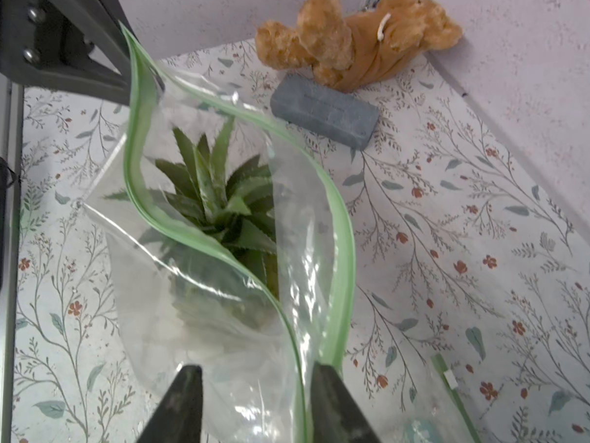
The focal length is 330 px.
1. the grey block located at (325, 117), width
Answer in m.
0.07 m.
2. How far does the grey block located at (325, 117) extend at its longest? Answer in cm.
16 cm.
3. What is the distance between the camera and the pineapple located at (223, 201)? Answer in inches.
8 in.
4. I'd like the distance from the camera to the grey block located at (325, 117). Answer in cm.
50 cm.
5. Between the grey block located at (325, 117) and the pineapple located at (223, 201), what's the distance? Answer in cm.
34 cm.
